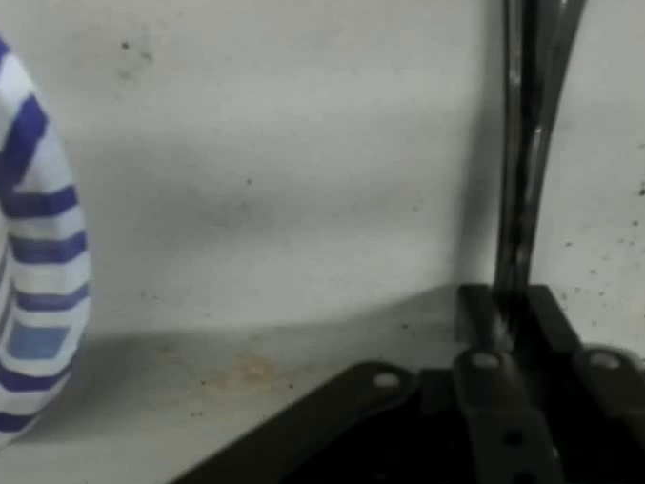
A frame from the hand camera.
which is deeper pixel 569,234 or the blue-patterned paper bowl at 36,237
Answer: That would be pixel 569,234.
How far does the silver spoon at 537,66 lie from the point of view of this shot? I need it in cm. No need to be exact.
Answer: It's about 13 cm away.
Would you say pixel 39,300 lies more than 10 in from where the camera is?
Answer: No.
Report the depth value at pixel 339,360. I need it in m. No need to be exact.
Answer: About 0.18 m from the camera.
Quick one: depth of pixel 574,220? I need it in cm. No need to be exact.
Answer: It's about 16 cm away.
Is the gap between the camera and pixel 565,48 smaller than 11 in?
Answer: Yes.
